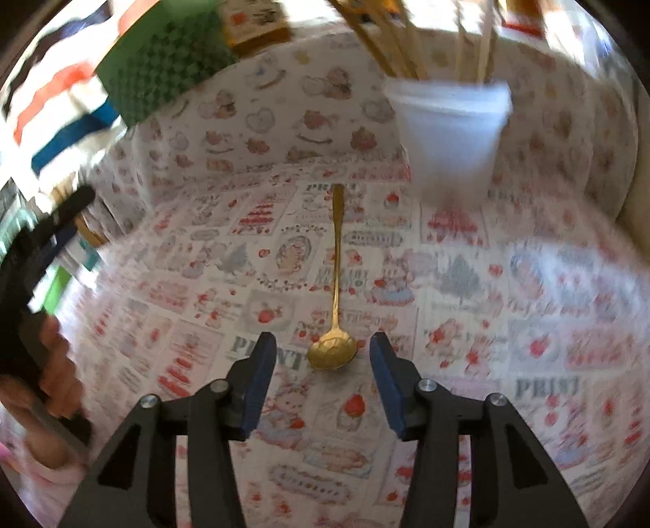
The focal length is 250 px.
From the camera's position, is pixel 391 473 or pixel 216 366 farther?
pixel 216 366

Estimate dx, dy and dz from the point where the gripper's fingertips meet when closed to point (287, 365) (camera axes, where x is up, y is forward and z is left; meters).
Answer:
(-0.017, 0.009, 0.022)

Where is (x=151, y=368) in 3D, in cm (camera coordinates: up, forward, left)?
(-7.7, 15.7, 14.1)

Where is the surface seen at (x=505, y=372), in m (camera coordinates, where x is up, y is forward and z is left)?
(-0.054, 0.101, -0.099)

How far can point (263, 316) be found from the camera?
0.535 ft

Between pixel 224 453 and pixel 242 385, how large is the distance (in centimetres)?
2.9

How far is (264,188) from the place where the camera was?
0.865 feet

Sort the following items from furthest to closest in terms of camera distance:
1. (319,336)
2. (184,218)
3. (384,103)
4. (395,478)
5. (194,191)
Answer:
(194,191)
(184,218)
(384,103)
(319,336)
(395,478)

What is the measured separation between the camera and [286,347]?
0.145m

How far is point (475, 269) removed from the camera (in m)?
0.143

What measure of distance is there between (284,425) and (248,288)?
103mm

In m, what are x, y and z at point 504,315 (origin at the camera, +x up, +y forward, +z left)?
(-0.025, 0.119, -0.109)

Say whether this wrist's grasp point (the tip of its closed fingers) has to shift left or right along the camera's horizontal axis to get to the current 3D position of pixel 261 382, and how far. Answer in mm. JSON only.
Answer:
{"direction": "left", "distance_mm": 25}

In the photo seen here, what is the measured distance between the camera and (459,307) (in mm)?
131

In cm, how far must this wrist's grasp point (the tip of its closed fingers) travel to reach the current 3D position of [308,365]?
1.9

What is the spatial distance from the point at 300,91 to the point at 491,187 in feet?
0.701

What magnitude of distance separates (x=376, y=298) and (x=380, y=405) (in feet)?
0.213

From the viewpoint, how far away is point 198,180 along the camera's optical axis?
342 mm

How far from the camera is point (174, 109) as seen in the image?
0.745ft

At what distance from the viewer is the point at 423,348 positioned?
0.408 ft

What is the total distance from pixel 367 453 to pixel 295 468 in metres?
0.038

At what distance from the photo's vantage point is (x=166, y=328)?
178 mm

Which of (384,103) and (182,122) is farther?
(182,122)

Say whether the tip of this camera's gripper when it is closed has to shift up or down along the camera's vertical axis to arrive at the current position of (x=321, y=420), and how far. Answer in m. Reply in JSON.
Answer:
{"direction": "down", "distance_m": 0.040}

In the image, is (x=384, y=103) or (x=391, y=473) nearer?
(x=391, y=473)

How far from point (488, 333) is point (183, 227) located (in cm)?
31.9

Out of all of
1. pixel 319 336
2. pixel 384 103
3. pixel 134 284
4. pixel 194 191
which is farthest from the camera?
pixel 194 191
